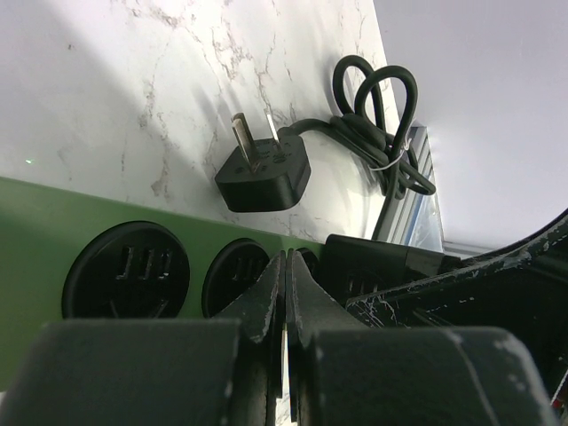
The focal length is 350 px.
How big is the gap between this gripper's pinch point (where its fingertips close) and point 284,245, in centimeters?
1.1

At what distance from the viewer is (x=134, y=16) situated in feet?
0.38

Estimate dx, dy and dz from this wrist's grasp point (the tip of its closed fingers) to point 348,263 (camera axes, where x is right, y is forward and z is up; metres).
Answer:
(0.032, 0.028, -0.006)

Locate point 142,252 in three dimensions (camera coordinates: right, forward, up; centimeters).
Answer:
(-4.0, 9.4, -1.0)

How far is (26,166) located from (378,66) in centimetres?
27.5

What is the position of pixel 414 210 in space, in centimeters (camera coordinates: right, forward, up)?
(16.0, 44.2, 0.5)

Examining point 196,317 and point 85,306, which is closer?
point 85,306

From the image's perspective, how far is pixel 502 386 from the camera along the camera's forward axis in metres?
0.03

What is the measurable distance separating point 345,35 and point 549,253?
0.20m

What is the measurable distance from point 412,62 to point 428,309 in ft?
1.05

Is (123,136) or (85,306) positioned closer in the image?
(85,306)

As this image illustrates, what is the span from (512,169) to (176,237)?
480mm

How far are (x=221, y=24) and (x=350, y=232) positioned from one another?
0.613ft

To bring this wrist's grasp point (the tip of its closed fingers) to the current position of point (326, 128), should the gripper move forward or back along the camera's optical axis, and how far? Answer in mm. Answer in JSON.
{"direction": "forward", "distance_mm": 69}

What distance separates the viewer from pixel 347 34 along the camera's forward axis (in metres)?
0.24

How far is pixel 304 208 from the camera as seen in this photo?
22.4 centimetres

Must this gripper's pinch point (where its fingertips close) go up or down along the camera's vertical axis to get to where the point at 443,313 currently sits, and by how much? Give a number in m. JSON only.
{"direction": "down", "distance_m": 0.021}

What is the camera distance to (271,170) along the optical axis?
0.459 ft

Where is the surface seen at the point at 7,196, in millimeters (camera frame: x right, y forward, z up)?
(-57, 70, 4)

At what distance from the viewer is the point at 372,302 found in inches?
6.25

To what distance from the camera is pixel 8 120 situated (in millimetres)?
91

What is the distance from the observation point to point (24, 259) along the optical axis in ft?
0.24

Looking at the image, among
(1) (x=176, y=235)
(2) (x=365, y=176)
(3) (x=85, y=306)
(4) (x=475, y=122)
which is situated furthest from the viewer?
(4) (x=475, y=122)

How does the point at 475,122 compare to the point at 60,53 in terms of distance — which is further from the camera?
the point at 475,122

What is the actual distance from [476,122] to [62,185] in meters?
0.43

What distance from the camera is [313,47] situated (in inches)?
8.22

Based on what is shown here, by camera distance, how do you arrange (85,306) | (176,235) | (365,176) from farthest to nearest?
(365,176) > (176,235) > (85,306)
